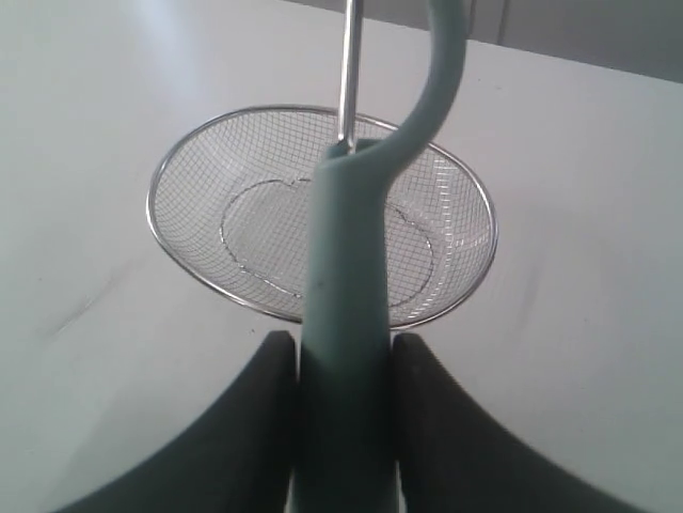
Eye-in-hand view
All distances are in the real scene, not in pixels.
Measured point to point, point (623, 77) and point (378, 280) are 61 centimetres apart.
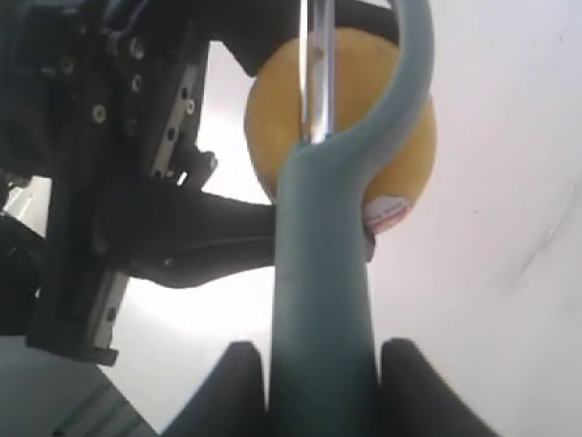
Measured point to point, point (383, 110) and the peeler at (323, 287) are 4 centimetres apart.
